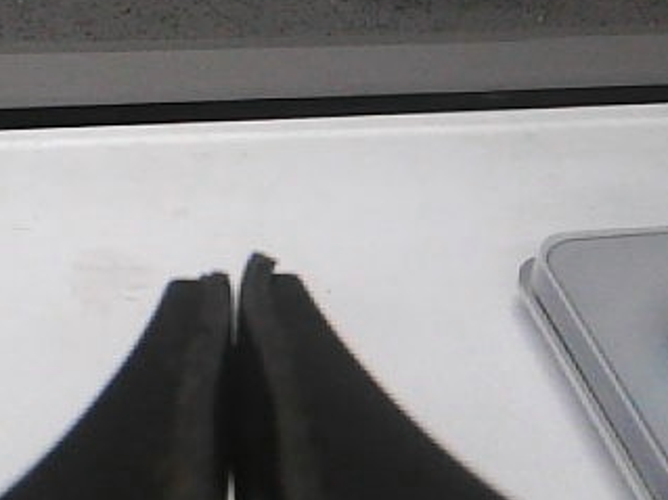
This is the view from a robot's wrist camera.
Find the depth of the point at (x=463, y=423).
around 44.1 cm
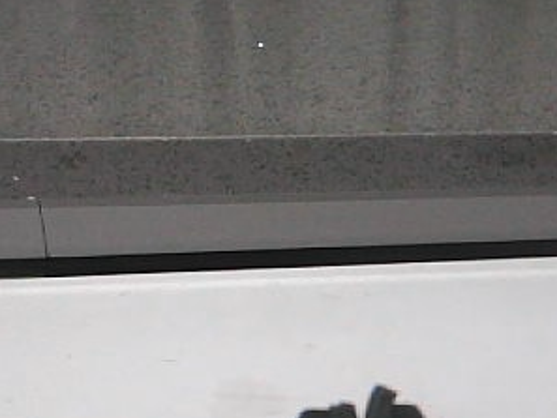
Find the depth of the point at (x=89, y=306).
around 56.5 cm
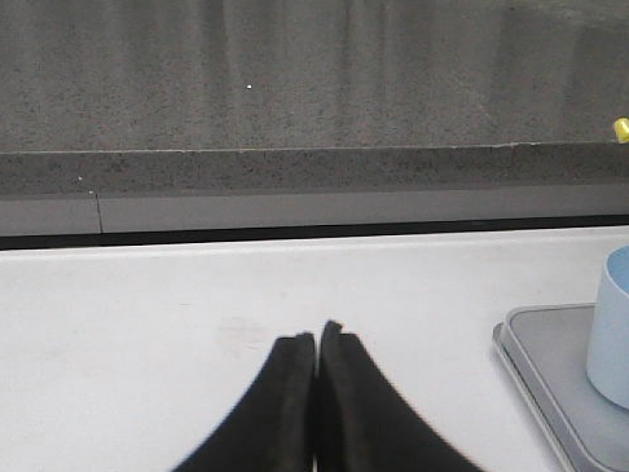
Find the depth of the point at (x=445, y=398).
around 44.1 cm
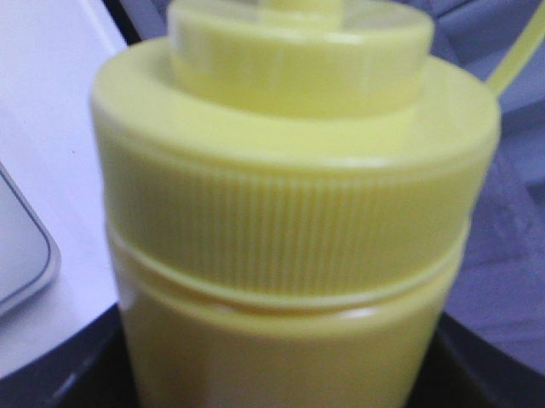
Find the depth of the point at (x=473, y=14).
around 76.3 cm
